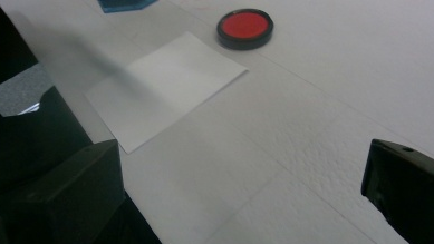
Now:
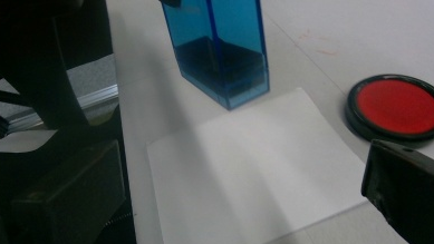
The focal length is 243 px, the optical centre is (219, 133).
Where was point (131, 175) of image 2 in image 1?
[79, 112]
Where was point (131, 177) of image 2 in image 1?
[80, 114]
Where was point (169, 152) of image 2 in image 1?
[104, 91]
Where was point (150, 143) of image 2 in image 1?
[87, 90]
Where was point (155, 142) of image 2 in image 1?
[91, 88]
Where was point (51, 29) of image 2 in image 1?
out of view
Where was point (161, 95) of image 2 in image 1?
[84, 60]
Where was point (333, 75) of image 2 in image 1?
[207, 20]
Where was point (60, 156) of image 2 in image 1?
[3, 136]
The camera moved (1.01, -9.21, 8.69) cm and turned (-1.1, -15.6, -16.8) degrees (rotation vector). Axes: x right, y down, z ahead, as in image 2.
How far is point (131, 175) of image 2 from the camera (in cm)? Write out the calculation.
Same point in image 1: (79, 112)
Lens distortion: small
Corrected for the turn = (79, 112) rotated by (1.1, 15.6, 16.8) degrees = (167, 83)
Shift in y = 83 - 175 = -92 px
Pixels from centre = 83 - 133 = -50 px
Depth = (focal length · move down - pixels from centre · move ahead) / shift = (243 · (-9.21) - (-50) · 8.69) / (-92) = (-2238.03 - (-434.5)) / (-92) = -1803.53 / (-92) = 19.6 cm
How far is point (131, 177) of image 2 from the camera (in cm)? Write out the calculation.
Same point in image 1: (80, 114)
Lens distortion: small
Corrected for the turn = (80, 114) rotated by (1.1, 15.6, 16.8) degrees = (167, 85)
Shift in y = 85 - 177 = -92 px
Pixels from centre = 85 - 133 = -48 px
Depth = (focal length · move down - pixels from centre · move ahead) / shift = (243 · (-9.21) - (-48) · 8.69) / (-92) = (-2238.03 - (-417.12)) / (-92) = -1820.91 / (-92) = 19.8 cm
